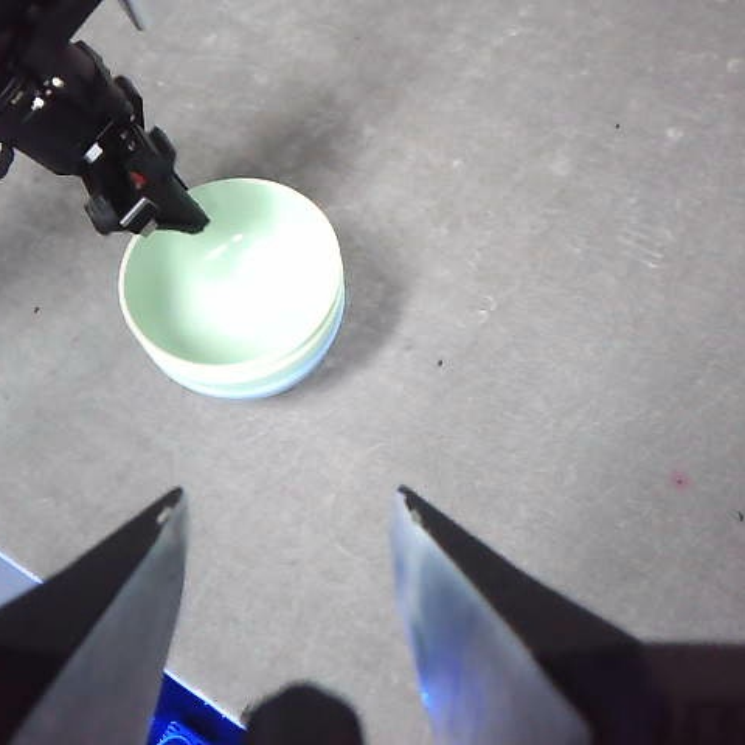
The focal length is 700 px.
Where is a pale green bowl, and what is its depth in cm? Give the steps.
Pixel: (225, 303)
Edge pixels: (152, 356), (322, 213)
Span in pixels = √((322 − 152)² + (356 − 213)²) = 222 px
True span ≈ 13.7 cm
Distance = focal length × true span ÷ span in pixels = 700 × 13.7 ÷ 222 = 43.2 cm
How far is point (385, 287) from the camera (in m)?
0.497
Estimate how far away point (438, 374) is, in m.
0.466
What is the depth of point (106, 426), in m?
0.482
